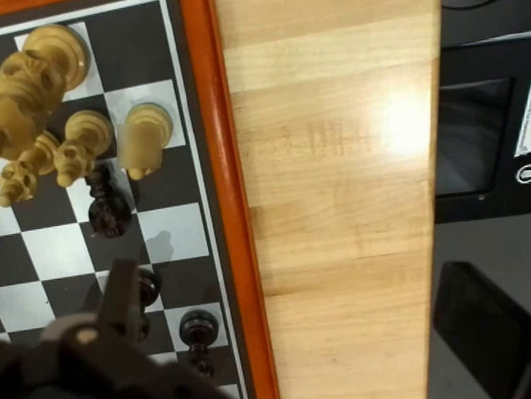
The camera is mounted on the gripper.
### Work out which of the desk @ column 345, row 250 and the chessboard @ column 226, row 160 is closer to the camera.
the chessboard

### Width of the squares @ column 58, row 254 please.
roughly 4.0 centimetres

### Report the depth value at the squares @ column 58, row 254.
roughly 36.9 centimetres

